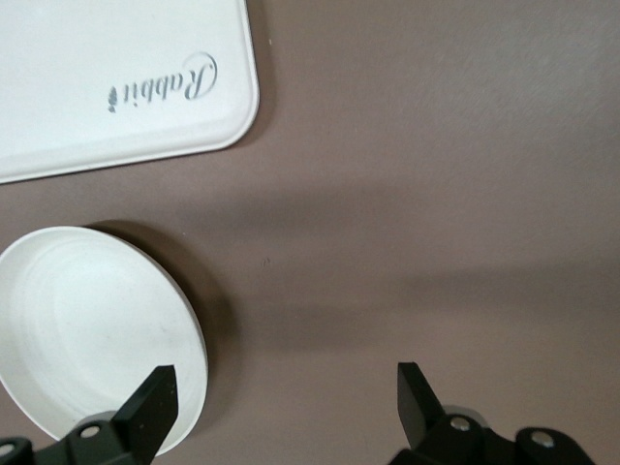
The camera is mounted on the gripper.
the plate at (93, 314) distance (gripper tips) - 21.9 centimeters
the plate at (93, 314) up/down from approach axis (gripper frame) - 2.2 centimeters down
